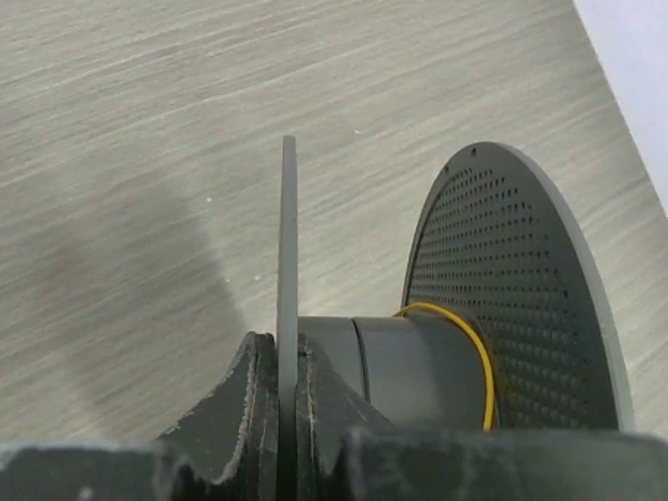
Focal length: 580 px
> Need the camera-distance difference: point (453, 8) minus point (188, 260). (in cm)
13.6
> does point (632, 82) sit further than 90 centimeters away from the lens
Nope
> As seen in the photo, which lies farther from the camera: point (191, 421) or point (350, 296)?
point (350, 296)
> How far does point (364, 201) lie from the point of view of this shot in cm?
45.1
